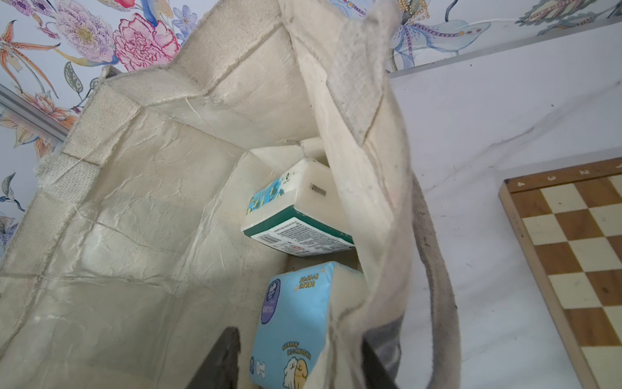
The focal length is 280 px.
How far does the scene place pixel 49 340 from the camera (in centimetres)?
20.2

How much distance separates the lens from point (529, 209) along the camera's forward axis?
29.1 cm

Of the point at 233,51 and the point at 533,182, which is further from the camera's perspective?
the point at 533,182

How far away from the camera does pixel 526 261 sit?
0.299 m

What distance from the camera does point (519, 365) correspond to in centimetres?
26.7

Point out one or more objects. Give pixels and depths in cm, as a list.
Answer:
- wooden chessboard (608, 284): 24.9 cm
- light blue pack (295, 326): 23.3 cm
- green-white pack (300, 216): 23.1 cm

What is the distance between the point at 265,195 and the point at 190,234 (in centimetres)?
9.3

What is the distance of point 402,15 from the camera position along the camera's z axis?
437mm

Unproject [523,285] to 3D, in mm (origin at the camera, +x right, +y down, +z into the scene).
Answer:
(206, 83, 291)

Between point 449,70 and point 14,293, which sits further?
point 449,70

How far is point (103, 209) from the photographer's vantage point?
23.4 cm

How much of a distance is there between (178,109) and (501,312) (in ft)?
1.121

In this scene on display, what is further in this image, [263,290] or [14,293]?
[263,290]

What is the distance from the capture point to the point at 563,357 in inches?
10.26

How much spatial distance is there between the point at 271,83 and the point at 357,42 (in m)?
0.086

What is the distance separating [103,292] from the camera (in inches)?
9.39

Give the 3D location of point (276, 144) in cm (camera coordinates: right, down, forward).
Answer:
(-3.8, -5.0, 29.0)

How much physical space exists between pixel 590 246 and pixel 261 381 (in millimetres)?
310
